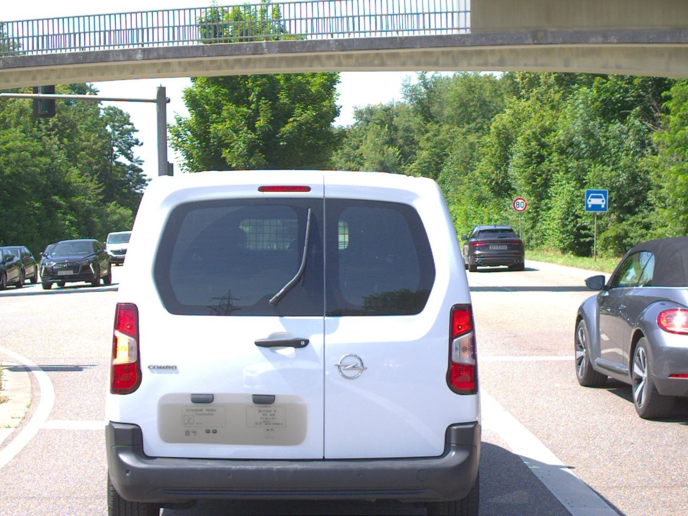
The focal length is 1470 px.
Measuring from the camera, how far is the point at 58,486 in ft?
28.4

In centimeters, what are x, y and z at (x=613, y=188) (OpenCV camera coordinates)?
(1022, -259, 5577)

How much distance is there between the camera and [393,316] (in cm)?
667

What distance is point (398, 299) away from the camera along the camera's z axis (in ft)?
23.4

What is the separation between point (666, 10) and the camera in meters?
38.2

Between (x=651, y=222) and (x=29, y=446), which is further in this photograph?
(x=651, y=222)

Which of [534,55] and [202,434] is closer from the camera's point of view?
[202,434]

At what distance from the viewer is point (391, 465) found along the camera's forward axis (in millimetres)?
6638

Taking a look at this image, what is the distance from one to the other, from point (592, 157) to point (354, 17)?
90.4 feet

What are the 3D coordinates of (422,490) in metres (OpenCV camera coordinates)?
(0.35, 1.03, 6.54)

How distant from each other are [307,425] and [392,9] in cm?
3082

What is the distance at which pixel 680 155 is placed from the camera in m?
51.8

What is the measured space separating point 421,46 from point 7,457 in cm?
2748

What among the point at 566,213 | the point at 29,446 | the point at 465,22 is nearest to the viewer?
the point at 29,446

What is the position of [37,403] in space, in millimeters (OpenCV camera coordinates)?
(-2723, 1284, 13072)

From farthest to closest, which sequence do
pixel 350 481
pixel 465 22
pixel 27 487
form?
pixel 465 22 → pixel 27 487 → pixel 350 481

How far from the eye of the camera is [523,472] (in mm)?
9341

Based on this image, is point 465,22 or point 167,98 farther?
point 167,98

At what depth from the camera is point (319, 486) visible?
648cm

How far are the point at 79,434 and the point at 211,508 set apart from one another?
473 centimetres

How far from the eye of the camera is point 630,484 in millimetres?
9039

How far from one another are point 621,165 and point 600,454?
48.6 meters

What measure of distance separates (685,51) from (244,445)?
30.6 m
